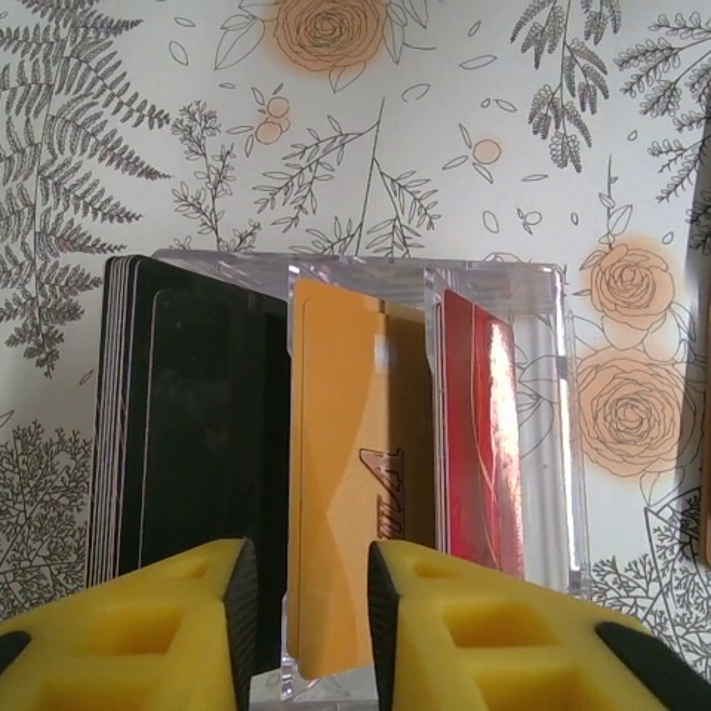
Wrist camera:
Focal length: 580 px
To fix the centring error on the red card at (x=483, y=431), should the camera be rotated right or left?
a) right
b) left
a)
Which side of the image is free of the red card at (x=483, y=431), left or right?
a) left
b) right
a)
